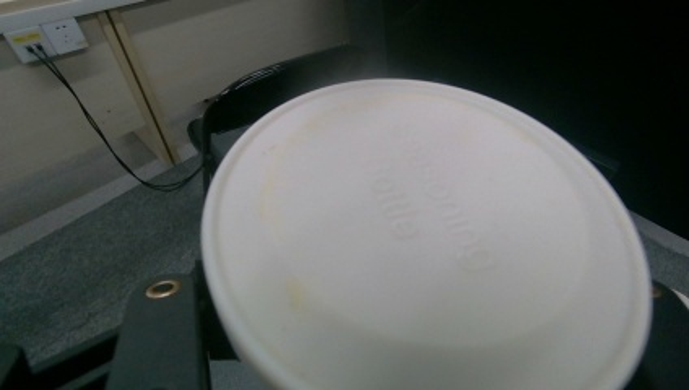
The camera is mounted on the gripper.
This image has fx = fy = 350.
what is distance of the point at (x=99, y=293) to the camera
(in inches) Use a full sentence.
The camera sees the point at (x=99, y=293) at a depth of 45.5 inches.
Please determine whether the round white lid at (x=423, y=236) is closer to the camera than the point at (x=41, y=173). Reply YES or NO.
YES.
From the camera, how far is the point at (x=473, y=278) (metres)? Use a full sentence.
From the lens, the point at (x=473, y=278) is about 0.071 metres away.
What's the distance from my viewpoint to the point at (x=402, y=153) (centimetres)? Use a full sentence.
The distance from the camera to the point at (x=402, y=153) is 9.1 centimetres.
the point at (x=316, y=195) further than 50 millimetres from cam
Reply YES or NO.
YES.
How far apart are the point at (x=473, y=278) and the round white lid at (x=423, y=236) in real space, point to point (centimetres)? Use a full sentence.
The point at (x=473, y=278) and the round white lid at (x=423, y=236) are 1.3 centimetres apart.
